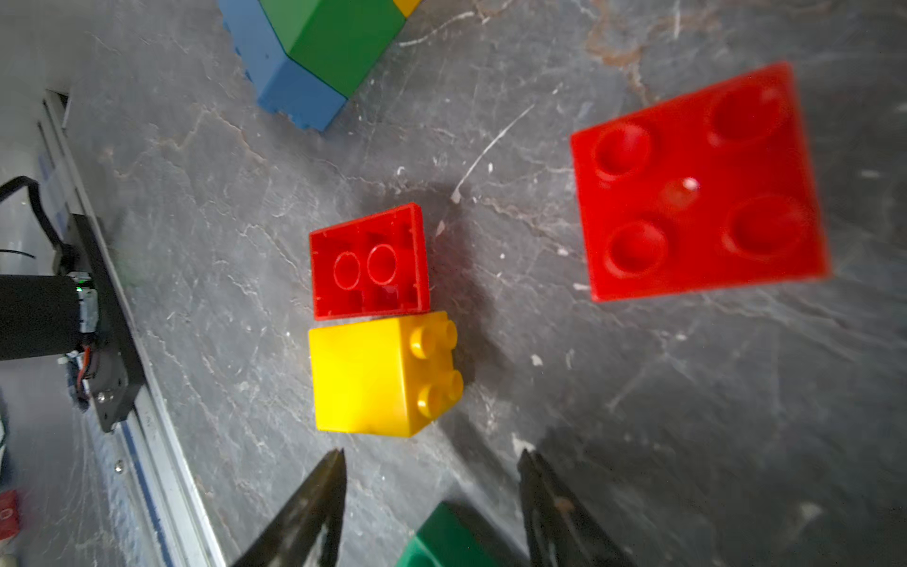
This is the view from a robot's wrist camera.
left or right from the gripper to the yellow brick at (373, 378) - left
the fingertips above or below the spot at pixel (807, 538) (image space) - above
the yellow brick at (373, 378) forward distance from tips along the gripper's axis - 1 centimeter
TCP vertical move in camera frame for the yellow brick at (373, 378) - up
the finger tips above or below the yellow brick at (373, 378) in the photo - below
